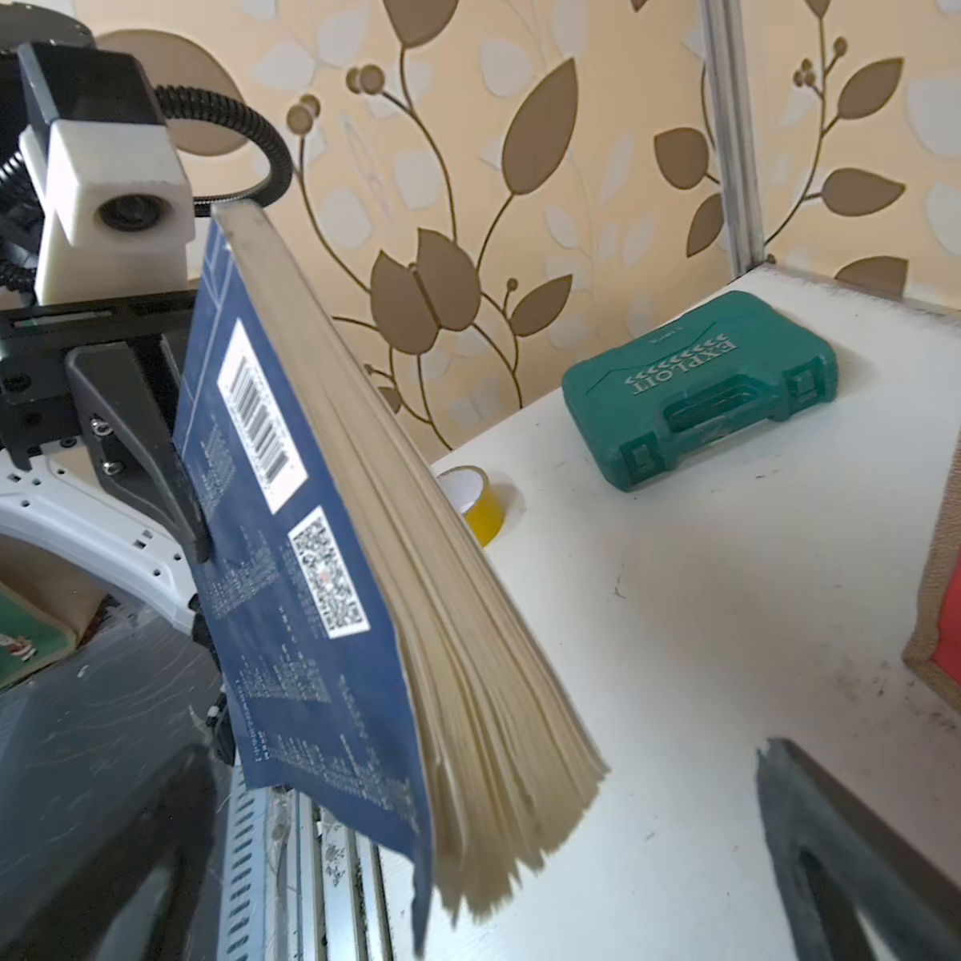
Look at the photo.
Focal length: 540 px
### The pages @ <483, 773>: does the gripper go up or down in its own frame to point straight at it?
down

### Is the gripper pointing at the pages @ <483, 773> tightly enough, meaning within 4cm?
yes

